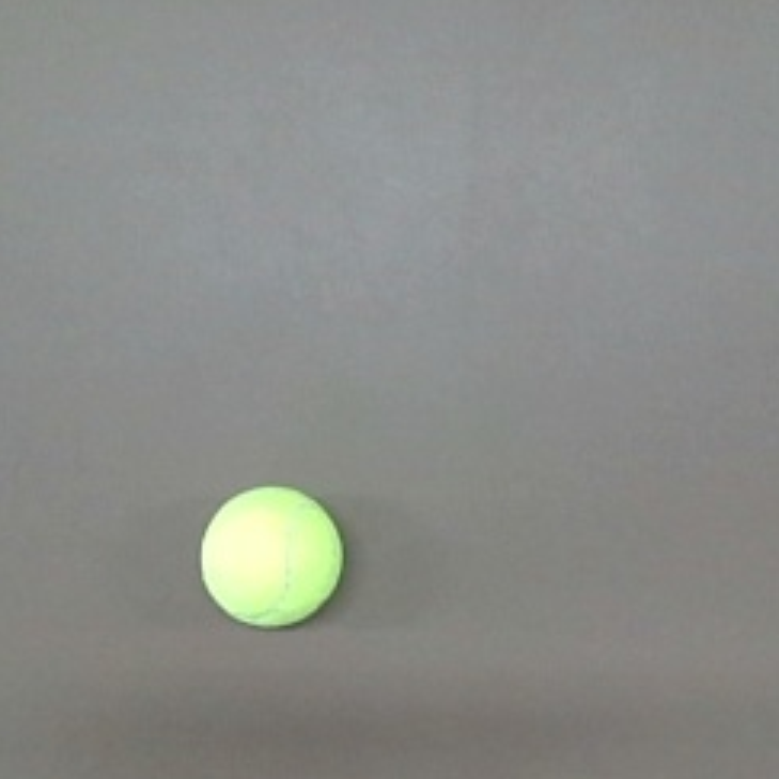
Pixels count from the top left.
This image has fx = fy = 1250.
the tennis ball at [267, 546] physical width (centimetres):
6
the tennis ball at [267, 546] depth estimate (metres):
0.57
